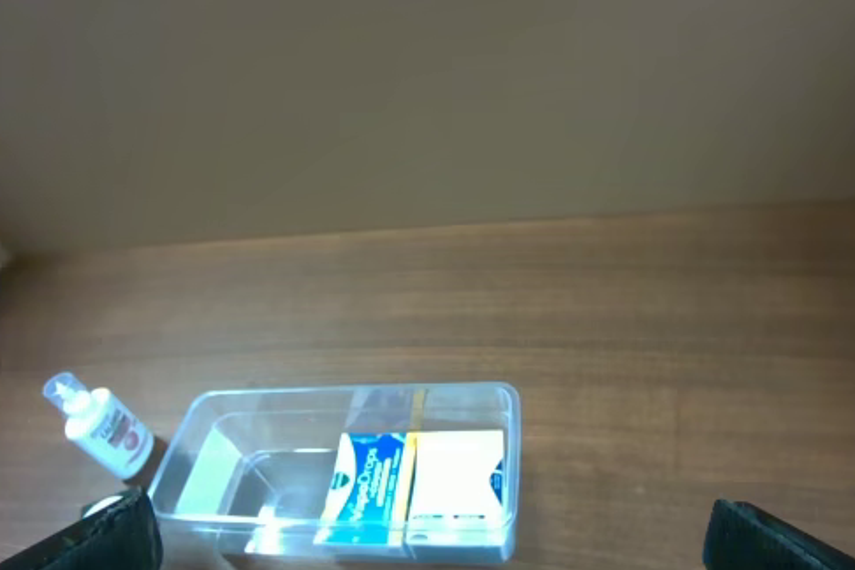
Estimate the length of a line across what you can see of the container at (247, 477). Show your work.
Physical size ≈ 31.8 cm
Edge pixels: (157, 473), (518, 473)
Apparent size = 518 - 157 = 361 px
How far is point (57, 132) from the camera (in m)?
0.818
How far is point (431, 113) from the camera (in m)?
0.706
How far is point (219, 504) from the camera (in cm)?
57.0
